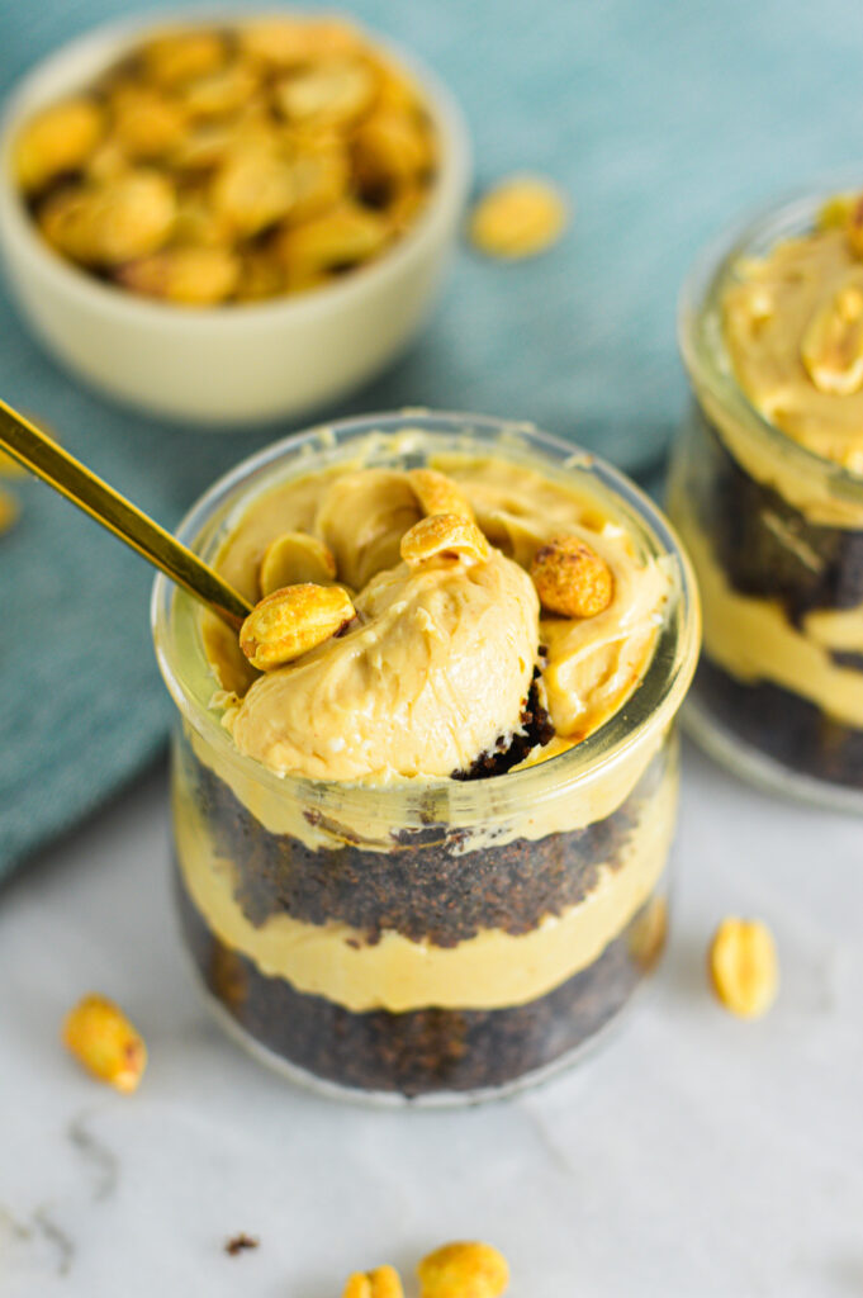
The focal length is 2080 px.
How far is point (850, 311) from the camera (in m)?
0.336
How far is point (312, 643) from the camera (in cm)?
28.5
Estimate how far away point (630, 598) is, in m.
0.300
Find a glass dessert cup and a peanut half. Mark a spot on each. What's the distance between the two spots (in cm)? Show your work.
Glass dessert cup: at (423, 860), depth ≈ 28.8 cm
Peanut half: at (293, 624), depth ≈ 28.3 cm
Difference across the image ≈ 3.7 cm
Depth difference = 28.8 − 28.3 = 0.5 cm
Total distance = √(difference across the image² + depth difference²) = √(3.7² + 0.5²) = 3.7 cm
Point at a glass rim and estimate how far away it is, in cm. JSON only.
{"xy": [459, 794], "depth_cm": 28.1}
